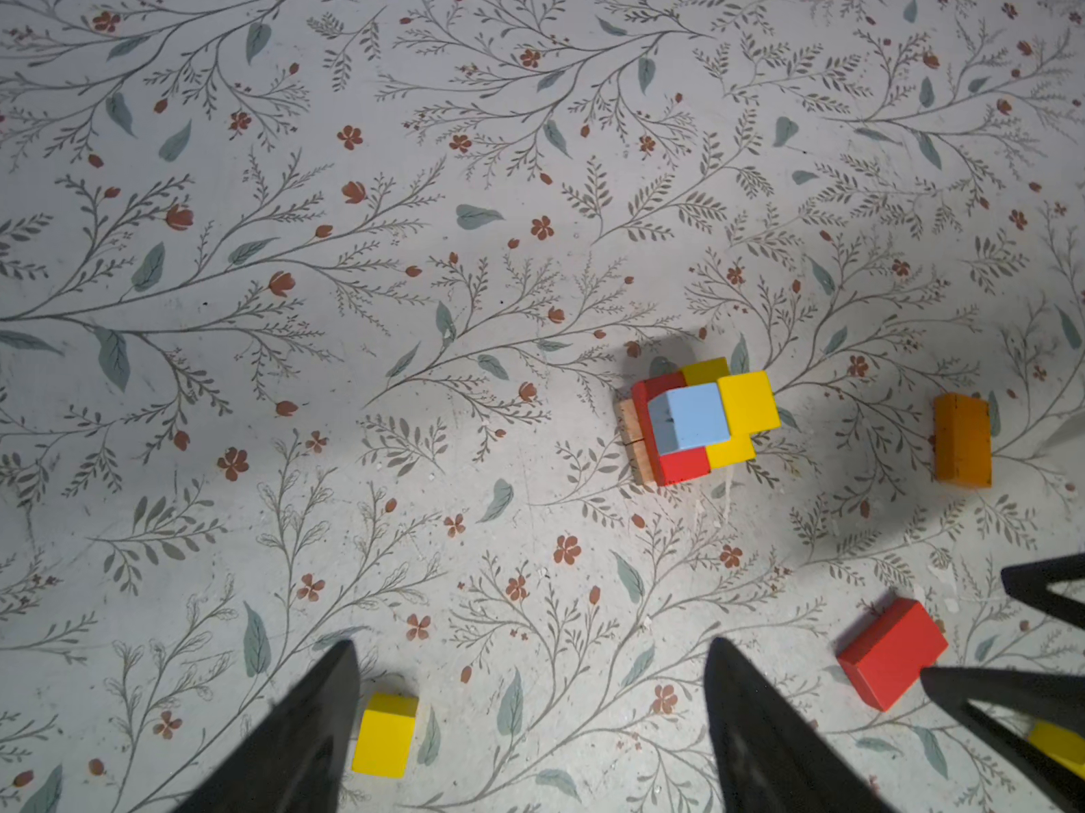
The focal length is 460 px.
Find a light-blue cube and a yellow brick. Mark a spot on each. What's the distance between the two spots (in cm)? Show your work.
Light-blue cube: at (687, 412), depth ≈ 24.3 cm
Yellow brick: at (746, 389), depth ≈ 25.0 cm
Gap in the image plane ≈ 3.6 cm
Depth gap = 25.0 - 24.3 = 0.7 cm
Distance = √(gap in the image plane² + depth gap²) = √(3.6² + 0.7²) = 3.7 cm
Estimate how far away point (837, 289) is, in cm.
34.3
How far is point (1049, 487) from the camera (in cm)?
33.2
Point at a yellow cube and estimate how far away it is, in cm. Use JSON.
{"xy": [381, 757], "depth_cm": 22.2}
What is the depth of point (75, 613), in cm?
23.8
